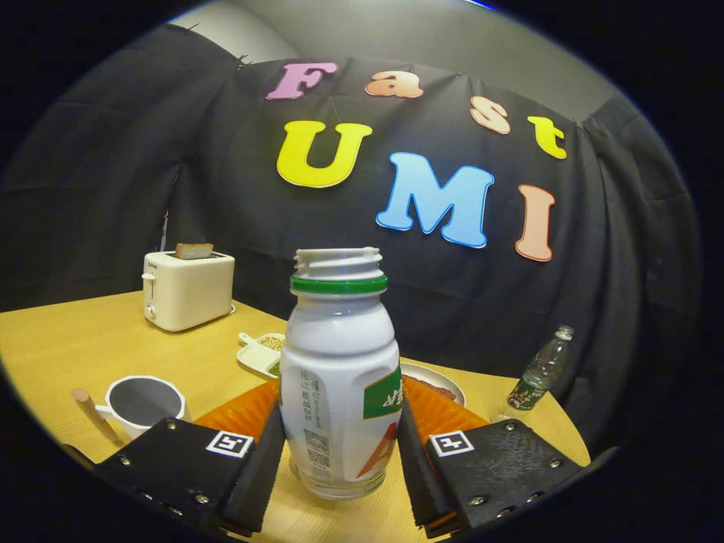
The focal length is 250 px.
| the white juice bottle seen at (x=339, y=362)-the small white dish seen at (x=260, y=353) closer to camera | the white juice bottle |
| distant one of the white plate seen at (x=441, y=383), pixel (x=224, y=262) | pixel (x=224, y=262) |
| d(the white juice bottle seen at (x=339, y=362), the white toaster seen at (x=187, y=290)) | 0.45 meters |
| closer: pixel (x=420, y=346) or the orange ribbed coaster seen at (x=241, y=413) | the orange ribbed coaster seen at (x=241, y=413) |
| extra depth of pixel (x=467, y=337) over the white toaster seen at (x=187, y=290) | 0.29 meters |
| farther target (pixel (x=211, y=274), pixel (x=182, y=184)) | pixel (x=182, y=184) |
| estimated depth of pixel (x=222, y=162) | 0.75 meters |
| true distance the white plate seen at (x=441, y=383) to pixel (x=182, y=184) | 1.15 meters |
